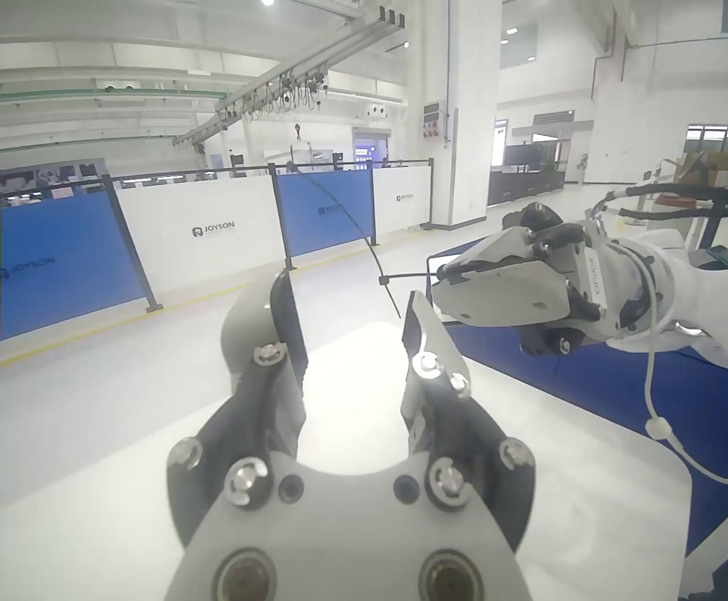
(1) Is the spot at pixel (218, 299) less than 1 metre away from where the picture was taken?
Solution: nope
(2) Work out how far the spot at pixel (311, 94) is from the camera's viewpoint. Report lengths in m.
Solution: 5.215 metres
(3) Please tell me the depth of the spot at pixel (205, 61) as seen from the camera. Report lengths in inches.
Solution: 170.7 inches
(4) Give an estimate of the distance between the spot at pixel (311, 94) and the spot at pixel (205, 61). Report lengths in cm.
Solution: 190.2 centimetres
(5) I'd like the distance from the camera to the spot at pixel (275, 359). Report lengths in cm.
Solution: 8.9 centimetres
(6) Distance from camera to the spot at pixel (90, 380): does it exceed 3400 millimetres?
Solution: nope
